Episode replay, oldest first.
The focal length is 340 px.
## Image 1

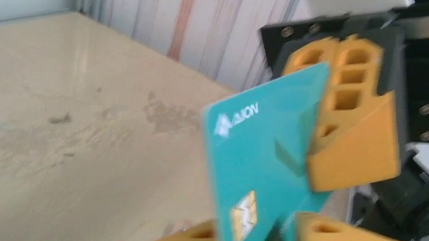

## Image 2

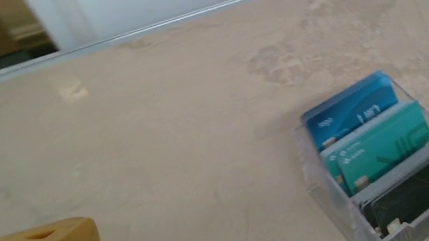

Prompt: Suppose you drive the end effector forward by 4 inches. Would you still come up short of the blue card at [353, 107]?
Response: yes

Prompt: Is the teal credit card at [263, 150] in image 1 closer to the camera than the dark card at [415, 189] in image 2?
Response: yes

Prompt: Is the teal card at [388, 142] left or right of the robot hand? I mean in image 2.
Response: right

